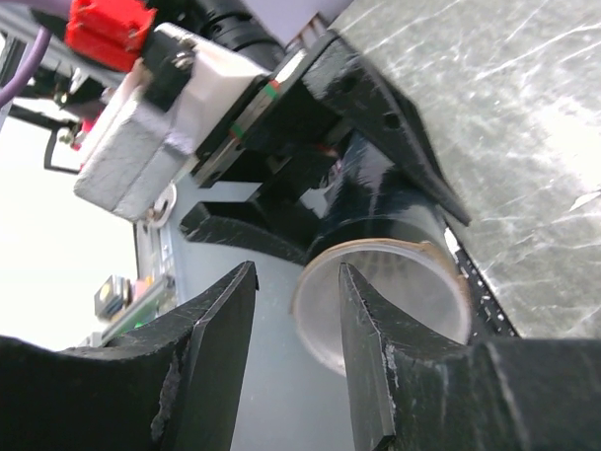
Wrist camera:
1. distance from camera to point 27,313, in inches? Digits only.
81.6
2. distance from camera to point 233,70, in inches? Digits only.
6.0
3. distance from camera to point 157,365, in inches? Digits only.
2.2
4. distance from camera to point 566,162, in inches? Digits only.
14.5
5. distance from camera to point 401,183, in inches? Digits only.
7.6
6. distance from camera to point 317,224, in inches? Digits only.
9.7
